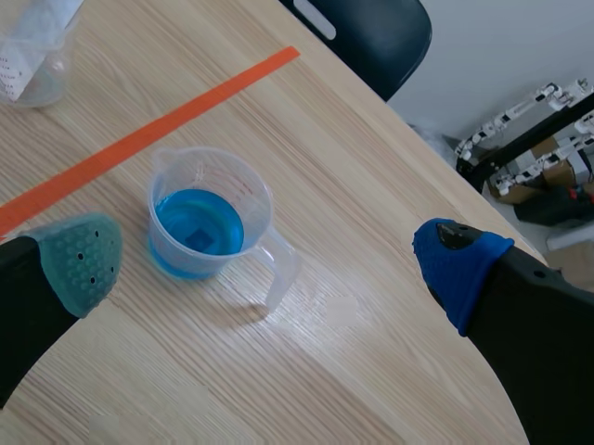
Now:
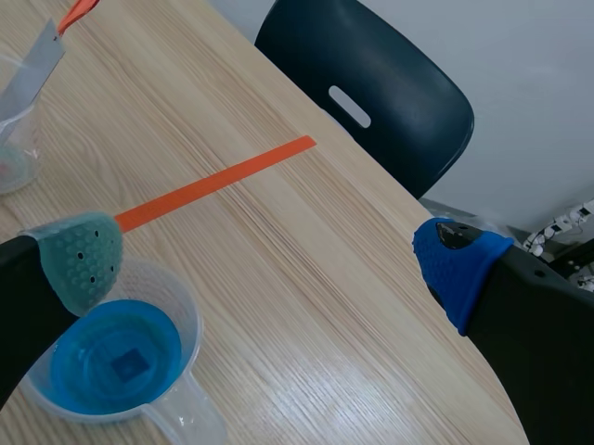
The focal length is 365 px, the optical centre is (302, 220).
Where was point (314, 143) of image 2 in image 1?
[298, 53]
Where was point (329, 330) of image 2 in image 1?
[336, 210]
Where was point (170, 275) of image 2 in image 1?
[239, 162]
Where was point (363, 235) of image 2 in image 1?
[349, 136]
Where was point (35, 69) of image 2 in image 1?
out of view
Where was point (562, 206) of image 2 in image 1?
[489, 113]
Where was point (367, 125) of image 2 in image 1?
[332, 37]
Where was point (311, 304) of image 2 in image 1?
[319, 191]
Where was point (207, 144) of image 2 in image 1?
[207, 55]
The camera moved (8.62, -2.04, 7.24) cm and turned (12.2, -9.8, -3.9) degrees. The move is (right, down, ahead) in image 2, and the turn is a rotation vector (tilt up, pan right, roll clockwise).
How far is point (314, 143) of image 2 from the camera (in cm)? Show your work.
In image 1: (298, 53)
Lens distortion: small
Without the rotation = (298, 53) rotated by (-12.2, 9.8, 3.9) degrees = (367, 140)
Disparity in x = 367 - 314 = 53 px
Pixels from centre = 367 - 302 = 65 px
Depth = (focal length · move right - pixels from centre · move ahead) / disparity = (365 · 8.62 - 65 · 7.24) / 53 = (3146.3 - 470.6) / 53 = 2675.7 / 53 = 50.5 cm
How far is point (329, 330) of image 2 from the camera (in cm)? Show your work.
In image 1: (336, 210)
Lens distortion: small
Without the rotation = (336, 210) rotated by (-12.2, 9.8, 3.9) degrees = (400, 294)
Disparity in x = 400 - 329 = 71 px
Pixels from centre = 400 - 302 = 98 px
Depth = (focal length · move right - pixels from centre · move ahead) / disparity = (365 · 8.62 - 98 · 7.24) / 71 = (3146.3 - 709.52) / 71 = 2436.78 / 71 = 34.3 cm
